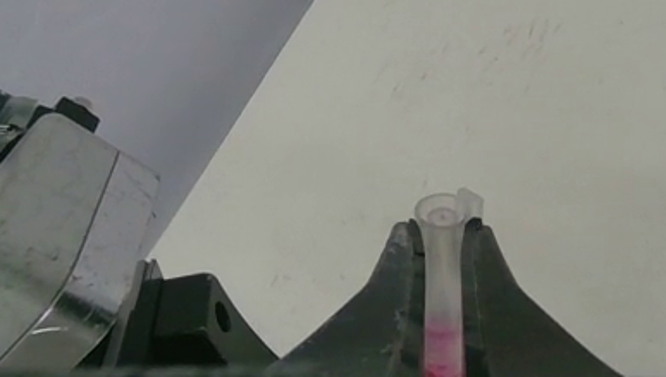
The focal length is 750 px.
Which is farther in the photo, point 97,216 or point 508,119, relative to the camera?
point 508,119

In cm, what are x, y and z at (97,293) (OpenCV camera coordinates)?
(-3.6, 1.6, 12.6)

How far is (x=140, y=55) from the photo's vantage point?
70.6 centimetres

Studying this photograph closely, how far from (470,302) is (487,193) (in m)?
0.342

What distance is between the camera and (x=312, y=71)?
2.064 ft

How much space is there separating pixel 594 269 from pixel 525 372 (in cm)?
30.9

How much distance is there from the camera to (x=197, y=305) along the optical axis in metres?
0.184

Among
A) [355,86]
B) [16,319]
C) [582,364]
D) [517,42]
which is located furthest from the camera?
[355,86]

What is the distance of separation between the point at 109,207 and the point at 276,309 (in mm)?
377

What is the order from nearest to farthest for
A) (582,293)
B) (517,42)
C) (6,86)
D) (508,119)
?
(582,293)
(508,119)
(517,42)
(6,86)

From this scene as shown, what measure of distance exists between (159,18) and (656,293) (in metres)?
0.526

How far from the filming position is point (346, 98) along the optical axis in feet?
1.891

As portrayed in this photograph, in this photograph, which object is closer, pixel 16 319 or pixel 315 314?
pixel 16 319

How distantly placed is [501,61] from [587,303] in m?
0.193

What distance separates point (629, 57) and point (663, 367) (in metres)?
0.188

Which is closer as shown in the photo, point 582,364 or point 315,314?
point 582,364

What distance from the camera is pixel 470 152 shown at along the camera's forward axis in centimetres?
46.1

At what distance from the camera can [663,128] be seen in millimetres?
376

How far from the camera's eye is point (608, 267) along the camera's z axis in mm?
359

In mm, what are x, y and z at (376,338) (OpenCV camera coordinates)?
(5, 18, 90)

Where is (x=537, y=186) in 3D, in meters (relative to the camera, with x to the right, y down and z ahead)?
(0.117, -0.001, 0.413)

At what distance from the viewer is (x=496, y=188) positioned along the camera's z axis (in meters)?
0.432

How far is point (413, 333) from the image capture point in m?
0.093
